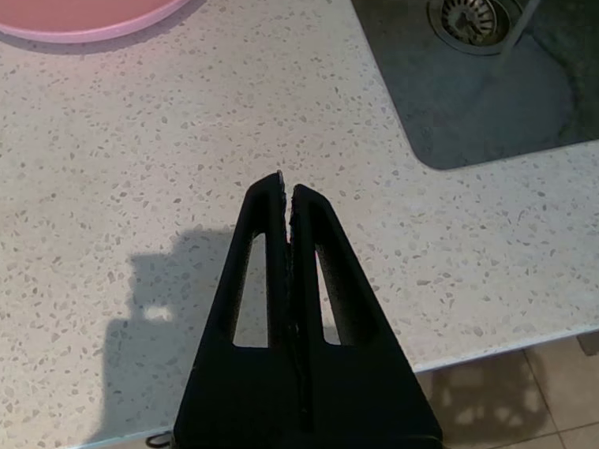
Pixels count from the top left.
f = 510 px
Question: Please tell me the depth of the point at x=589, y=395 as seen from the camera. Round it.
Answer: about 1.10m

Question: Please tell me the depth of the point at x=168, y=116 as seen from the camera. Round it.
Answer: about 0.29m

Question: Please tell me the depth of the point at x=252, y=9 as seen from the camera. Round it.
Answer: about 0.33m

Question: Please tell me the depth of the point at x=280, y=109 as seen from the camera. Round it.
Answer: about 0.31m

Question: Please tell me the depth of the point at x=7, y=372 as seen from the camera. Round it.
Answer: about 0.23m

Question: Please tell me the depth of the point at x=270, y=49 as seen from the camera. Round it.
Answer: about 0.32m

